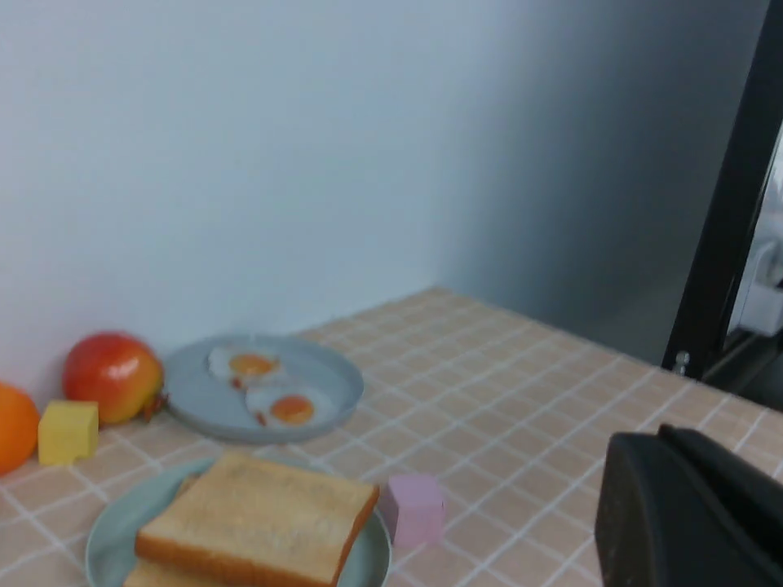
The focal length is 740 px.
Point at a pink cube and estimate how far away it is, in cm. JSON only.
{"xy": [409, 498], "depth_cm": 50.0}
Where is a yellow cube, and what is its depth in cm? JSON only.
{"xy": [68, 425], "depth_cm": 54.0}
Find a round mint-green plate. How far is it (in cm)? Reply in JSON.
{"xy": [141, 504], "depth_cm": 50.0}
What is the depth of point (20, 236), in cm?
54.4
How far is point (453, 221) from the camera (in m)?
1.009
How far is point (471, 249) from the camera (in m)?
1.071
